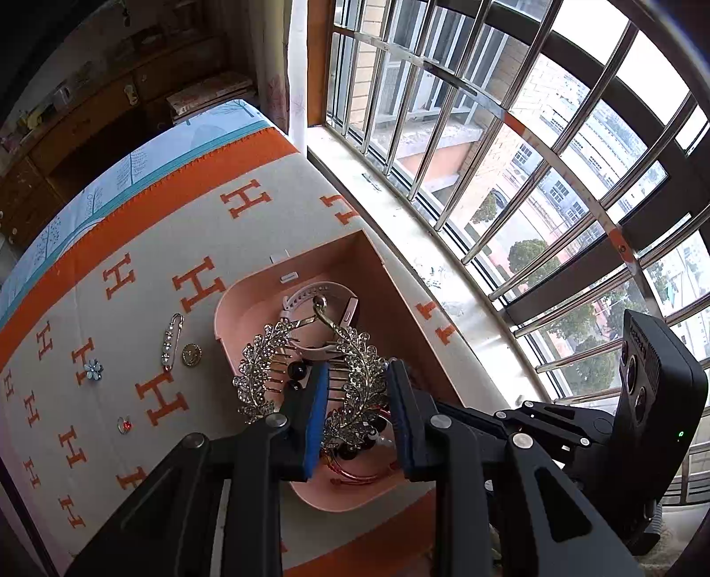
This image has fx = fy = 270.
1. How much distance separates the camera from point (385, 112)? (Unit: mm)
The distance from the camera to point (385, 112) is 625 mm.
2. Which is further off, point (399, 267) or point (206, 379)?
Seen from the camera, of point (399, 267) and point (206, 379) the further one is point (399, 267).
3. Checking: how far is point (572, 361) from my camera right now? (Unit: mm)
The picture puts point (572, 361) at a depth of 470 mm.
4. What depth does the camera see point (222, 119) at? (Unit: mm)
The camera depth at point (222, 119) is 328 mm.
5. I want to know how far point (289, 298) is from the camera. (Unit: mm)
Point (289, 298) sits 211 mm from the camera.
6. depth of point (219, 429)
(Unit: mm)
The camera depth at point (219, 429) is 187 mm.
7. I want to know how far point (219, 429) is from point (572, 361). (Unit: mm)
The distance separating point (219, 429) and point (572, 361) is roughly 679 mm.
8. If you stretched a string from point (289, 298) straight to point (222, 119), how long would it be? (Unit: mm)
The real-world distance between point (289, 298) and point (222, 119) is approximately 349 mm.
